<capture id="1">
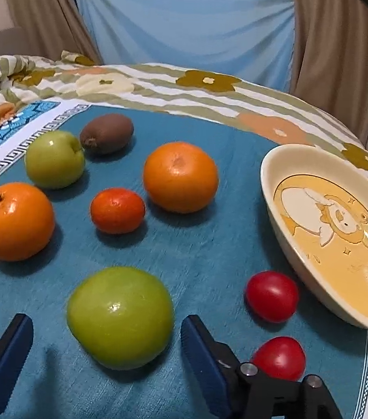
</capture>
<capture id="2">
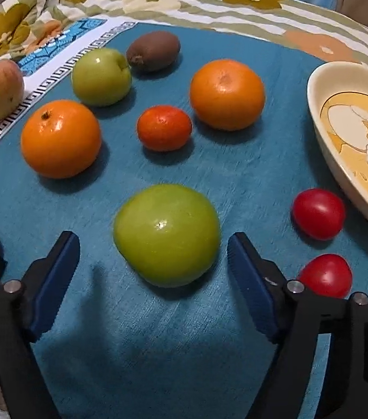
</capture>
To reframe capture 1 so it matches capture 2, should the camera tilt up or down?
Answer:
Down
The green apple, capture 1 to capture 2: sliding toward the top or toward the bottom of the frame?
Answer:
Toward the top
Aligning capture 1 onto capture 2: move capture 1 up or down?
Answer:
Up
